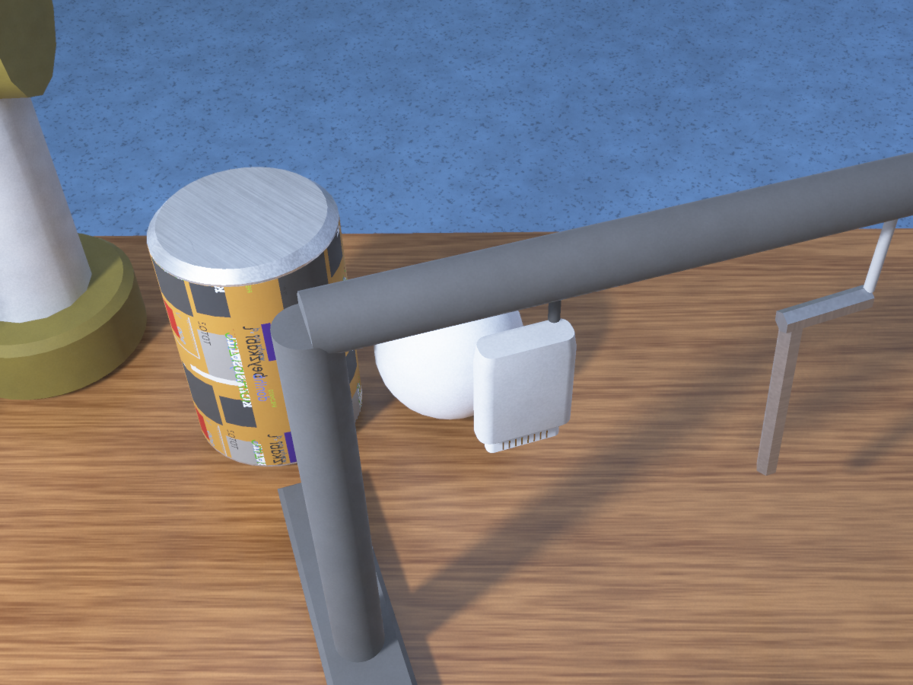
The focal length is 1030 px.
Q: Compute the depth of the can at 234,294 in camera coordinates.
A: about 376 mm
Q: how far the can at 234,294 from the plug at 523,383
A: about 132 mm
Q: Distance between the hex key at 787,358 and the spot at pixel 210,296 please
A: about 204 mm
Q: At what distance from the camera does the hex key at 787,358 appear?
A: about 337 mm
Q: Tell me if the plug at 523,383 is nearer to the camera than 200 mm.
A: no
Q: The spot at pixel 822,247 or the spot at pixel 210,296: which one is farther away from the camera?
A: the spot at pixel 822,247
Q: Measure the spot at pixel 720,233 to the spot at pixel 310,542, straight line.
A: about 208 mm
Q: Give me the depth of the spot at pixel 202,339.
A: about 396 mm
